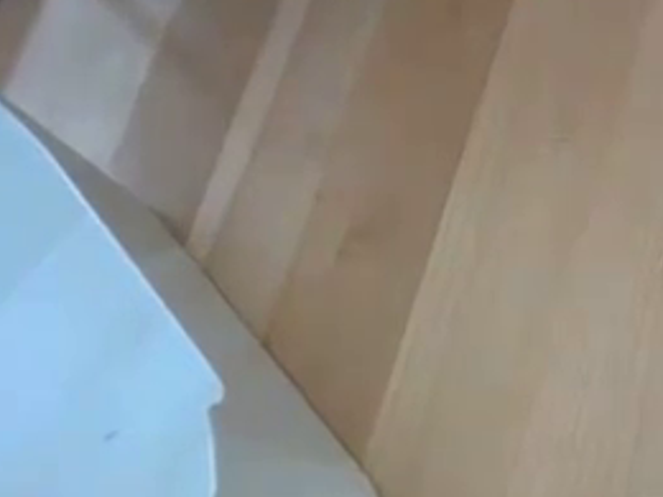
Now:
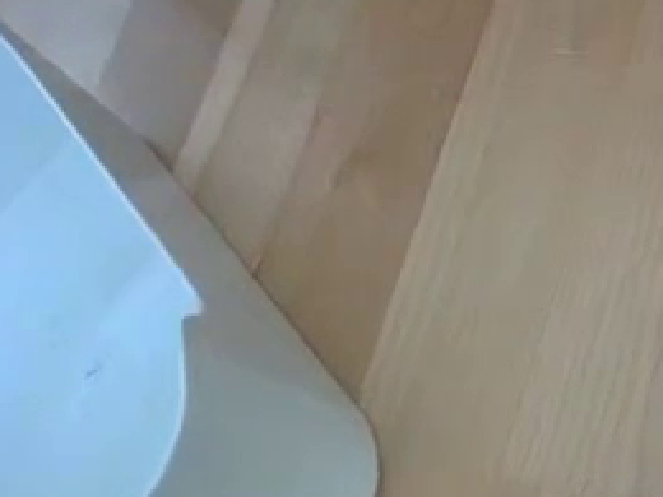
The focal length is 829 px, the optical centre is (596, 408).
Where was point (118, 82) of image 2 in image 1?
[130, 158]
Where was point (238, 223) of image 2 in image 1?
[247, 295]
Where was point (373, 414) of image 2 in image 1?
[377, 477]
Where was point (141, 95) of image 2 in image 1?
[153, 173]
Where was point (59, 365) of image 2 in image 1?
[78, 431]
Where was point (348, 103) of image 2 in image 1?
[349, 182]
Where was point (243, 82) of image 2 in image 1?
[250, 162]
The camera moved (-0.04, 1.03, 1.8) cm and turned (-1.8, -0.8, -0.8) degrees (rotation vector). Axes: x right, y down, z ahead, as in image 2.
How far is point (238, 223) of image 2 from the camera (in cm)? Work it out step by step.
In image 1: (247, 295)
Lens distortion: small
Without the rotation = (247, 295) rotated by (1.8, 0.8, 0.8) degrees = (261, 264)
Shift in y = 264 − 223 = 41 px
Pixels from centre = 264 − 408 = -144 px
Depth = (focal length × move down − pixels from centre × move ahead) / shift = (829 × 1.03 − (-144) × 1.8) / 41 = (853.87 − (-259.2)) / 41 = 1113.07 / 41 = 27.1 cm
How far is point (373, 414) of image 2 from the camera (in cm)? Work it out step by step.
In image 1: (377, 477)
Lens distortion: small
Without the rotation = (377, 477) rotated by (1.8, 0.8, 0.8) degrees = (389, 448)
Shift in y = 448 − 414 = 34 px
Pixels from centre = 448 − 408 = 40 px
Depth = (focal length × move down − pixels from centre × move ahead) / shift = (829 × 1.03 − 40 × 1.8) / 34 = (853.87 − 72) / 34 = 781.87 / 34 = 23.0 cm
